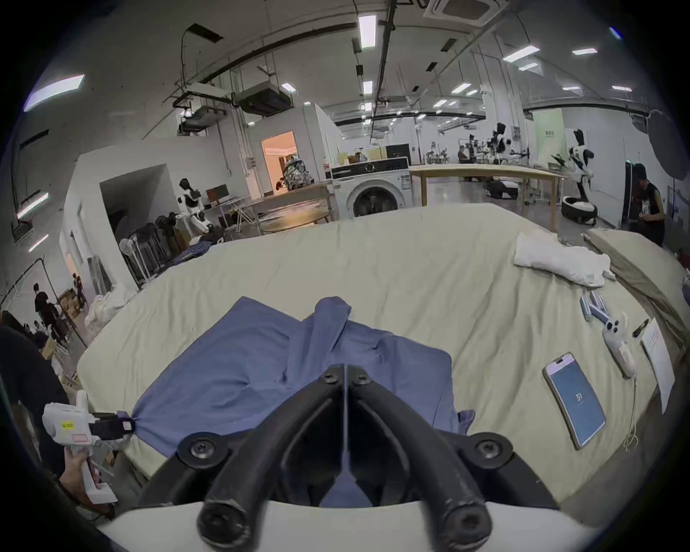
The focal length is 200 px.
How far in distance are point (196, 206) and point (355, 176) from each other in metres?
3.497

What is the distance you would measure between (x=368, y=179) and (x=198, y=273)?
1.268 meters

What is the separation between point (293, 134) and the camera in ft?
17.183

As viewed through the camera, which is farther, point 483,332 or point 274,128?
point 274,128

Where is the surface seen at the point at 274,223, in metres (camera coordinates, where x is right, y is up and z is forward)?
(-0.734, 0.554, 2.013)

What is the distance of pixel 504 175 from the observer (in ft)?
3.968

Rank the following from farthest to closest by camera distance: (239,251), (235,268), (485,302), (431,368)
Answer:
1. (239,251)
2. (235,268)
3. (485,302)
4. (431,368)

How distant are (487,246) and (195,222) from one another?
4393 millimetres

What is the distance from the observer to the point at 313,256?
0.682 metres

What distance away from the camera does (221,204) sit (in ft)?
15.190

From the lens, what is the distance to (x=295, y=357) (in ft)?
1.084

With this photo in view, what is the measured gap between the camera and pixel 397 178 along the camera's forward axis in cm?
138.5

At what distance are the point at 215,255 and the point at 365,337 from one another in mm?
1003

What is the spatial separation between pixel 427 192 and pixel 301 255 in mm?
1305

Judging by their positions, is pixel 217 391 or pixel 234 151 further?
pixel 234 151

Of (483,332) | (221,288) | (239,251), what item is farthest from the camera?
(239,251)

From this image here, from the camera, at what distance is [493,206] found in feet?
2.844

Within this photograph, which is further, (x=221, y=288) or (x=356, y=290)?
(x=221, y=288)

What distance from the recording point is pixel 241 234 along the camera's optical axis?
4.198 m

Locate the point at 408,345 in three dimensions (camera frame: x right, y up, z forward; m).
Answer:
(0.099, -0.107, 0.296)

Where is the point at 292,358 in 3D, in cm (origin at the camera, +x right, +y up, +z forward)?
(-9.1, -14.2, 33.1)

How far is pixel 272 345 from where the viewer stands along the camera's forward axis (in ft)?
1.193

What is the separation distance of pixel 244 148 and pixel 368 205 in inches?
233.17
